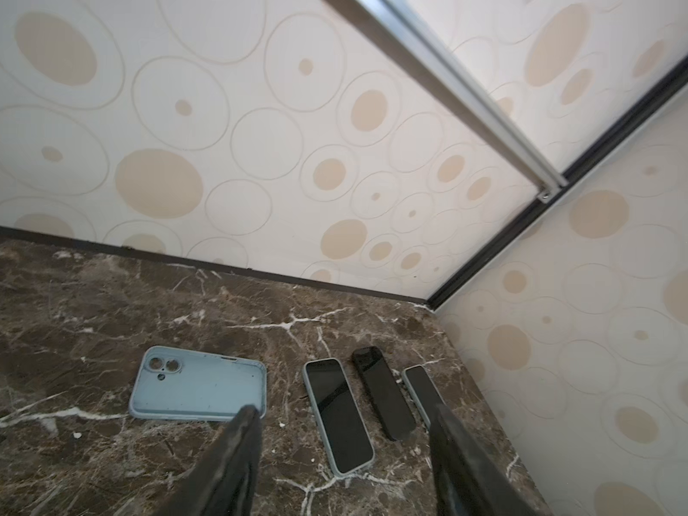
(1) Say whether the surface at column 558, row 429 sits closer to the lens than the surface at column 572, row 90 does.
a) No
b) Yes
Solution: a
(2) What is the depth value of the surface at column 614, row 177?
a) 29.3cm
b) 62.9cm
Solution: b
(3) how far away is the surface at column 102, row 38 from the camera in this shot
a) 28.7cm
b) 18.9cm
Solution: a
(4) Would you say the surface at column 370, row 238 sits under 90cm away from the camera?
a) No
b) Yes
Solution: b
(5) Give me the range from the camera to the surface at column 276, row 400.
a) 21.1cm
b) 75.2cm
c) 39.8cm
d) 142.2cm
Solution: c
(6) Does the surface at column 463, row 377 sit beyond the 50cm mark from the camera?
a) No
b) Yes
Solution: b
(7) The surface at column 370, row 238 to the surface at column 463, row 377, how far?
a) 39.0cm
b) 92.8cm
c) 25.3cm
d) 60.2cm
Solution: a
